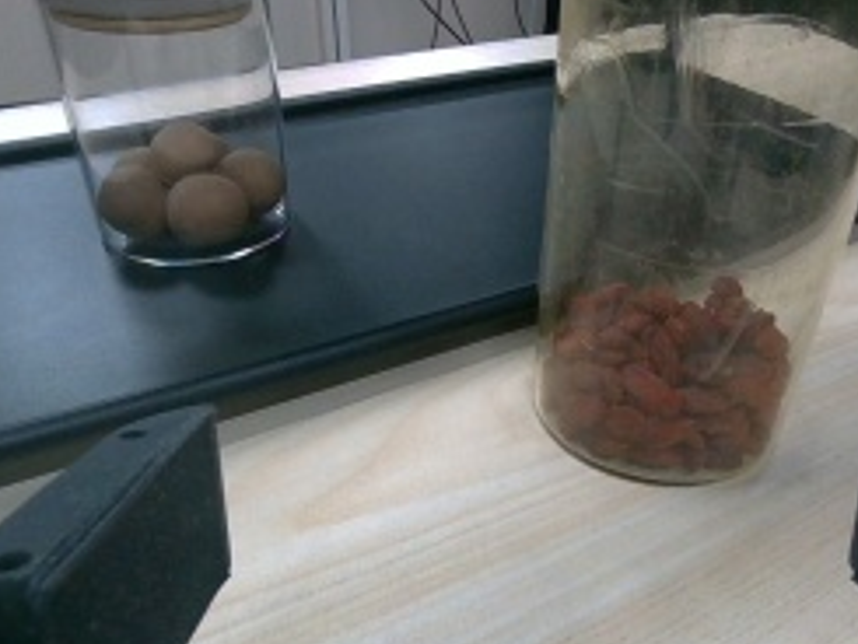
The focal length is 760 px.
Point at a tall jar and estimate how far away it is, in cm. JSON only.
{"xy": [730, 61], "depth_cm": 12.7}
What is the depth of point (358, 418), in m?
0.199
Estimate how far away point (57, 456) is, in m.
0.179
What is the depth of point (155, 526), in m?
0.078
